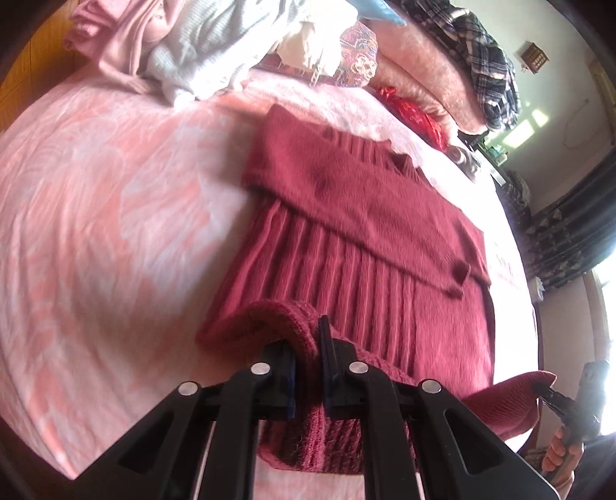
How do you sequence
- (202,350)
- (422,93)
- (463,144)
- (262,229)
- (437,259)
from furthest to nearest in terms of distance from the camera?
(463,144) → (422,93) → (437,259) → (262,229) → (202,350)

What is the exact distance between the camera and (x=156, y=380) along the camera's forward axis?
0.151 metres

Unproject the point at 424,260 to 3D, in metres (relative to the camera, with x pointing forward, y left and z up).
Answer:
(0.326, -0.177, 0.001)

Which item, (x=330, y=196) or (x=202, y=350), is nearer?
(x=202, y=350)

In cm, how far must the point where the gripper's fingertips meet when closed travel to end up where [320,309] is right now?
9.8

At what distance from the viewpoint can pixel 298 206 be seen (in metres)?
0.260

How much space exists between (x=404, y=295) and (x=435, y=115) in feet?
2.483

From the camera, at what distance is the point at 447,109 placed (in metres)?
0.611

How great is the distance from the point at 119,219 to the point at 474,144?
1.445m

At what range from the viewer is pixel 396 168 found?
0.407m

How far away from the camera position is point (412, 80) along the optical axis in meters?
0.586

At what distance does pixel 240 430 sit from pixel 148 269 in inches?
7.46

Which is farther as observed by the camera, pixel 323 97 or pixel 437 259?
pixel 323 97

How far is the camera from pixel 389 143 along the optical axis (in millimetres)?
435

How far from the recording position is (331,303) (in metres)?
0.237

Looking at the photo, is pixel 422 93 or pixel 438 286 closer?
pixel 438 286

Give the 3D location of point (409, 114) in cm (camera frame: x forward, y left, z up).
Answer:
(59.7, -32.4, 46.9)

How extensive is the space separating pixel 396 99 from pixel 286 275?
2.438ft

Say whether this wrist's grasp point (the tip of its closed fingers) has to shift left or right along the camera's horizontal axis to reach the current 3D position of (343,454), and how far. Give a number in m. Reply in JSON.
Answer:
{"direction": "right", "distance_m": 0.022}

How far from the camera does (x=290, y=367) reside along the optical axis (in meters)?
0.084

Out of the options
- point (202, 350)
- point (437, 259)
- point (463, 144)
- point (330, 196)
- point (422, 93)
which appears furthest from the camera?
point (463, 144)

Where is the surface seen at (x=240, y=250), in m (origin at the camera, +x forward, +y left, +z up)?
(0.221, 0.064, 0.011)

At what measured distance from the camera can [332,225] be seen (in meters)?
0.270

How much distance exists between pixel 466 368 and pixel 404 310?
0.163 metres

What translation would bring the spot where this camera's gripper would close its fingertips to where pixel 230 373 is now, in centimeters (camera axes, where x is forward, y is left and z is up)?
(4.9, 6.6, -6.2)

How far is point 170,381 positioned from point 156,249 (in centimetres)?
12.3

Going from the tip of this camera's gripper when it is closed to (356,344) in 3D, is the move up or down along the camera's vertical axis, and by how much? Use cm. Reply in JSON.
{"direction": "down", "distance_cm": 5.0}
